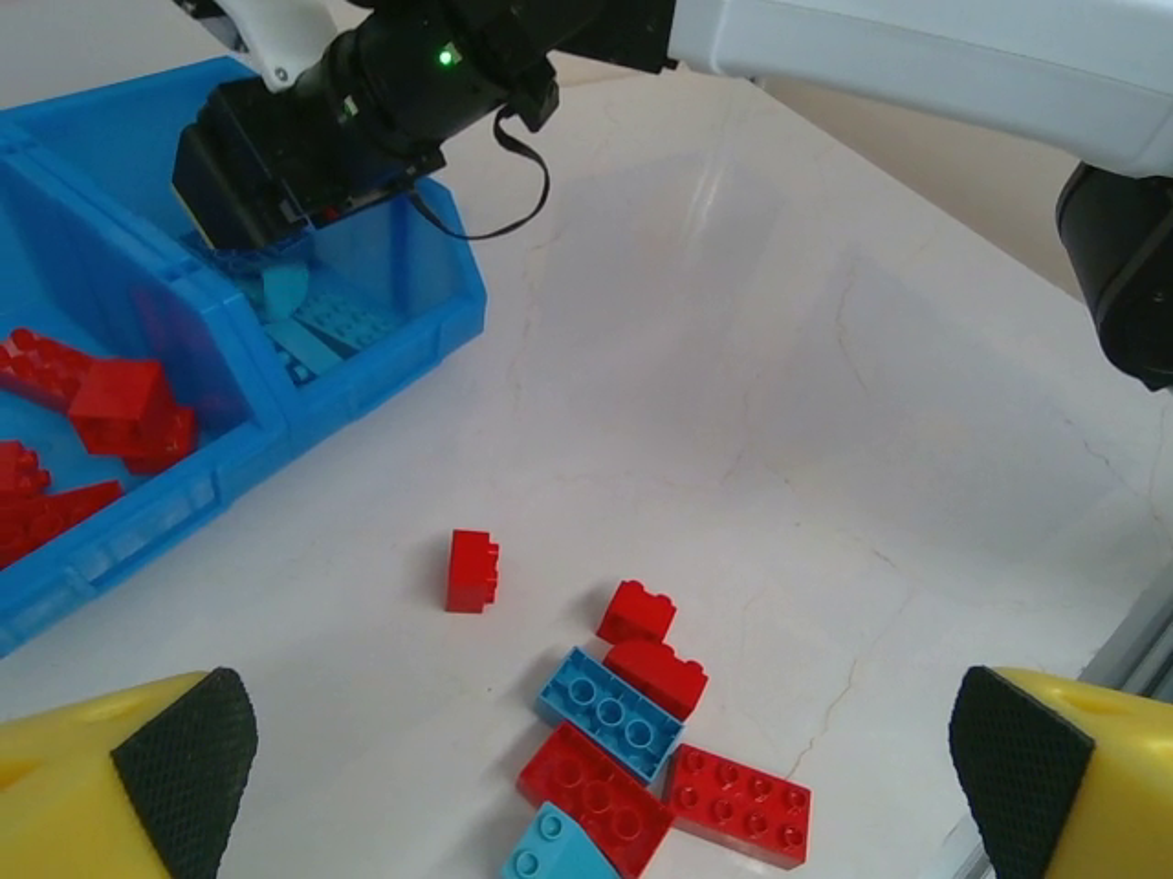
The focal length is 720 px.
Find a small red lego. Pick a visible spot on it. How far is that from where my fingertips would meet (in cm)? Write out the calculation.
Where the fingertips would meet: at (599, 706), depth: about 9.4 cm
Small red lego: at (723, 801), depth: about 31.7 cm
Ahead = object depth - fingertip depth = 31.7 - 9.4 = 22.3 cm
Right of the fingertips: about 5.8 cm
Down from the fingertips: about 12.6 cm
Straight-line distance = sqrt(ahead^2 + right^2 + down^2) = sqrt(22.3^2 + 5.8^2 + 12.6^2) = 26.3 cm
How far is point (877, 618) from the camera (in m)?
0.419
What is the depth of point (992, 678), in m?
0.085
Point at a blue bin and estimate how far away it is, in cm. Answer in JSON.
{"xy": [107, 273], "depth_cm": 36.9}
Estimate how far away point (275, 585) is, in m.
0.366
